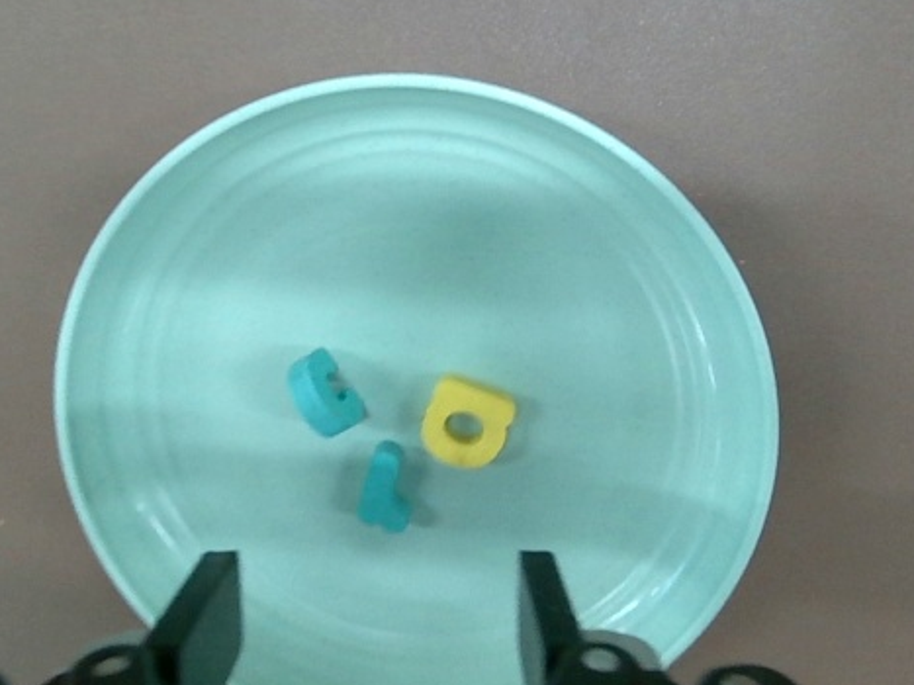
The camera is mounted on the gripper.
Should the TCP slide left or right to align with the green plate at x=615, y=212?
right

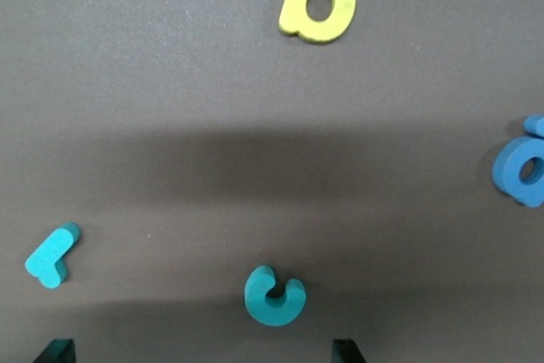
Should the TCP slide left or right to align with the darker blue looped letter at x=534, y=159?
right

